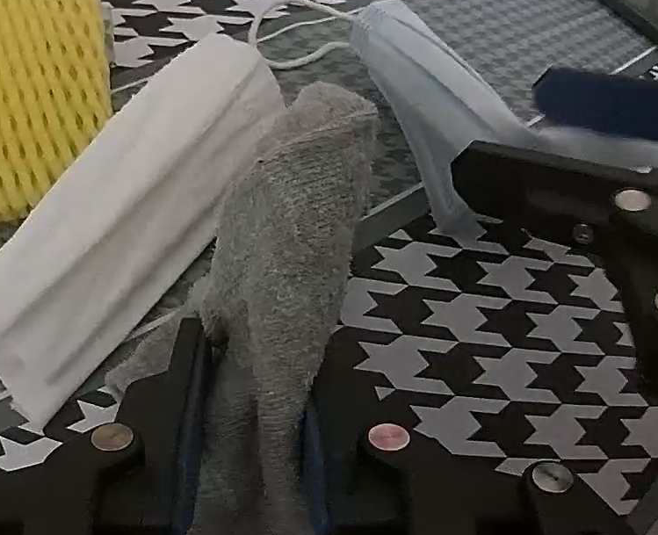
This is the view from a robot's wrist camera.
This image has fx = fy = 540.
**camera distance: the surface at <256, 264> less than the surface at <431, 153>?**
yes

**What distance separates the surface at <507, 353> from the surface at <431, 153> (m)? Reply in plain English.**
Roughly 0.067 m.

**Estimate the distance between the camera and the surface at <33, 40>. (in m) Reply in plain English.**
The depth is 0.148 m.

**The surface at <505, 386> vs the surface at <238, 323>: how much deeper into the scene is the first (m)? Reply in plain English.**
0.049 m farther.

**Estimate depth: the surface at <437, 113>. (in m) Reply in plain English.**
That's 0.158 m.

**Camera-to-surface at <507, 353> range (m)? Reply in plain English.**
The surface at <507, 353> sits about 0.154 m away.

